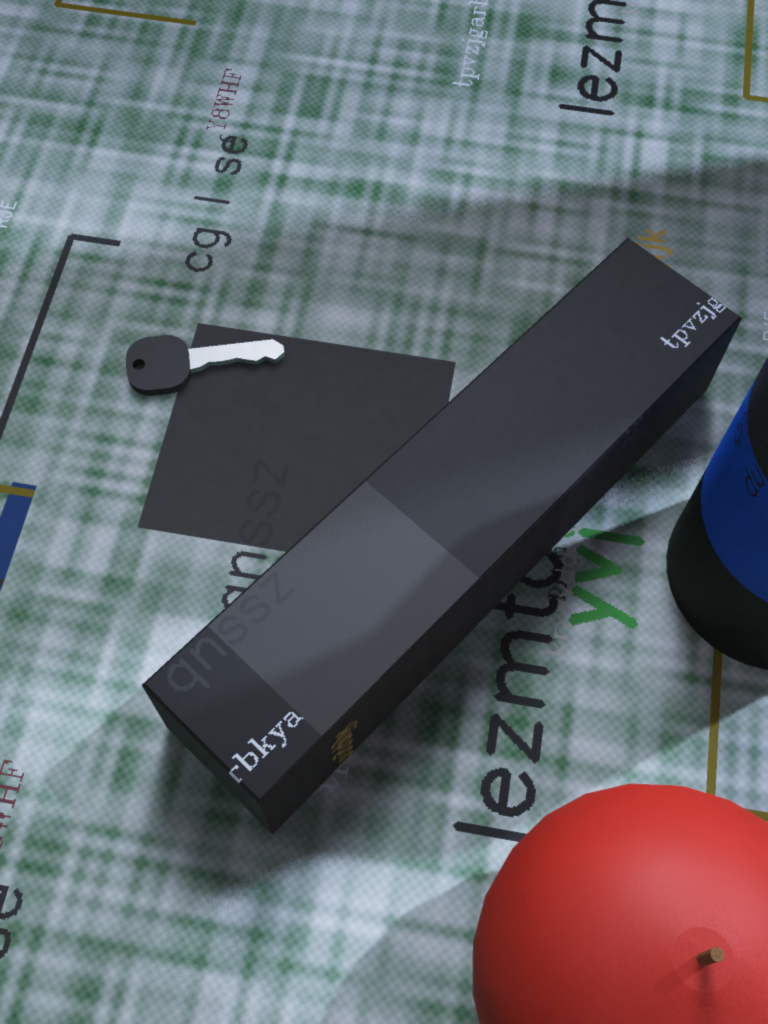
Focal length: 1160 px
If I'm looking through this camera, how far away is the key at (182, 361) in centimetres?
=> It's about 36.2 centimetres away.
What distance separates the box at (439, 534) from the camera in centimetres?
=> It's roughly 29.7 centimetres from the lens.
How much distance separates the camera from point (257, 906) in centimetres?
=> That's 29.5 centimetres.
